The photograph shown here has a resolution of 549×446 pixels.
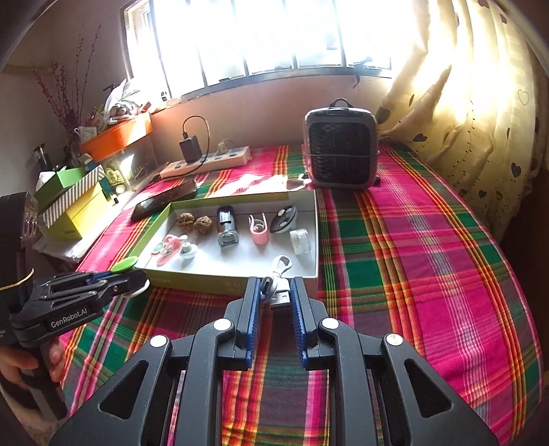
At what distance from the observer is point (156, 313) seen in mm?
206

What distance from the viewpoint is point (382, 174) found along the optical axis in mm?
365

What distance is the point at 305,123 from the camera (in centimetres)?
29.4

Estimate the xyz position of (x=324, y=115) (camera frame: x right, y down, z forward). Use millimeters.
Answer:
(76, -168, 270)

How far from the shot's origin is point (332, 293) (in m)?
0.197

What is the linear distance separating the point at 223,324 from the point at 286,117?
1.940ft

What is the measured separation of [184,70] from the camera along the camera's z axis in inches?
19.27

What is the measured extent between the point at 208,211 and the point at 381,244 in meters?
0.257

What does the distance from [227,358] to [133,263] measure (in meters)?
0.152

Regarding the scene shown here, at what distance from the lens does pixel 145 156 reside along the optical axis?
60.3 cm

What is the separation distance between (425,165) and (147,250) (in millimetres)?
580

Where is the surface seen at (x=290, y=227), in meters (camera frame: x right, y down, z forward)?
(0.023, -0.003, 0.278)

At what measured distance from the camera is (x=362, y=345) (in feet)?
0.219

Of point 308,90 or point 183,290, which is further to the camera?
point 308,90

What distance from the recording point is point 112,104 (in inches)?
16.03

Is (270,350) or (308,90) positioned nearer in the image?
(270,350)

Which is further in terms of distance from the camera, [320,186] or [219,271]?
[320,186]

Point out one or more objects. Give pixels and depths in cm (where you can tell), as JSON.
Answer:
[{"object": "short white cable", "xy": [276, 278]}, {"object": "plaid cloth", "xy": [428, 258], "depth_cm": 19.9}]
